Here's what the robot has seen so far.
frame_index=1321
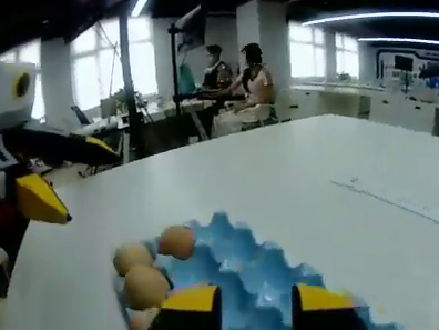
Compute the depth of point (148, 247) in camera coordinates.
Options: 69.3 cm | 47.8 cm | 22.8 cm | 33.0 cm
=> 22.8 cm
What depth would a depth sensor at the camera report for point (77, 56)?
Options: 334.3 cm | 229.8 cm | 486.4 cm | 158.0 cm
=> 334.3 cm
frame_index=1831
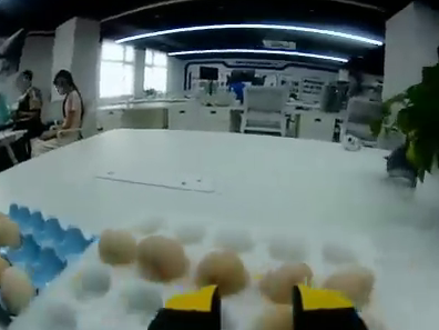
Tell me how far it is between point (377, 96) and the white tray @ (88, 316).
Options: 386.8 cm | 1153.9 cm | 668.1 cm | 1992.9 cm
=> 668.1 cm
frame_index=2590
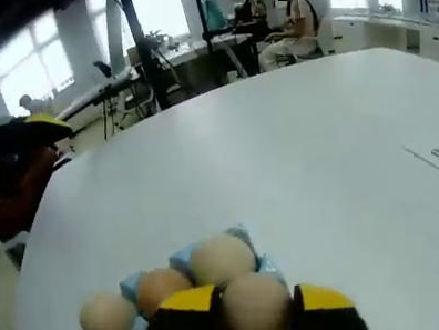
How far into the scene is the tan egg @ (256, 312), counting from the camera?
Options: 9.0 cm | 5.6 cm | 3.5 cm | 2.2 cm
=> 9.0 cm
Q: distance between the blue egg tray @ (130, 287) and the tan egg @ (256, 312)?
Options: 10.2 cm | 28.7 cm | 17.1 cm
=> 10.2 cm
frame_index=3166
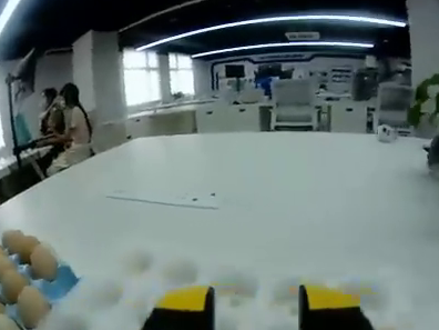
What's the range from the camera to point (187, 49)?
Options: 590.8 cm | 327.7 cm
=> 590.8 cm
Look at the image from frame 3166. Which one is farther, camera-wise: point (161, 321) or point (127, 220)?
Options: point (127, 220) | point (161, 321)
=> point (127, 220)
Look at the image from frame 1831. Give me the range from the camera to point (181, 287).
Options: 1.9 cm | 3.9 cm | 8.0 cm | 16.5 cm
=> 16.5 cm
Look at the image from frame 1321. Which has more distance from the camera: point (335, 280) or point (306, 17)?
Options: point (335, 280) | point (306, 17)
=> point (306, 17)
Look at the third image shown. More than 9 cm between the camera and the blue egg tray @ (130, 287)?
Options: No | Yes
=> Yes
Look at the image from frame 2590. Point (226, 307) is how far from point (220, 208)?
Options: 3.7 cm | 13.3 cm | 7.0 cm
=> 13.3 cm
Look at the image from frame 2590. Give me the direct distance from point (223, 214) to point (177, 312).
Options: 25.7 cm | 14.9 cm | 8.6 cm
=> 14.9 cm
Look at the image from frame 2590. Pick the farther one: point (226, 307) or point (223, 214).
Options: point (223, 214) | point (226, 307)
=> point (223, 214)
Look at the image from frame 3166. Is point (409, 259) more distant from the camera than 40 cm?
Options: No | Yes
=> No
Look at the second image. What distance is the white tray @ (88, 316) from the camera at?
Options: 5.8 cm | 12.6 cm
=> 12.6 cm
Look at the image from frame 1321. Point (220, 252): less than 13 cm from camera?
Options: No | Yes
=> No
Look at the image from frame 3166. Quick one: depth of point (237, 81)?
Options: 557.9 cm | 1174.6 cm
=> 557.9 cm
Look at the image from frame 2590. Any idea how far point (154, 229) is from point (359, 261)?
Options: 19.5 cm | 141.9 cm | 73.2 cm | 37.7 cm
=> 19.5 cm
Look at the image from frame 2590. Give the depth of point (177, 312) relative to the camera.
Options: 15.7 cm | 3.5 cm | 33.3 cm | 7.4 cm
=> 7.4 cm
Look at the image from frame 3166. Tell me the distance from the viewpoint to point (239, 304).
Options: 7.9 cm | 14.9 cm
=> 14.9 cm
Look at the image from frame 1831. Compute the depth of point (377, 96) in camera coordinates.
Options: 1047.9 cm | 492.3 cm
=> 492.3 cm
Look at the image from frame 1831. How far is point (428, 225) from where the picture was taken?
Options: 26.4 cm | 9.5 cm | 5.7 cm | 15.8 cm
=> 26.4 cm
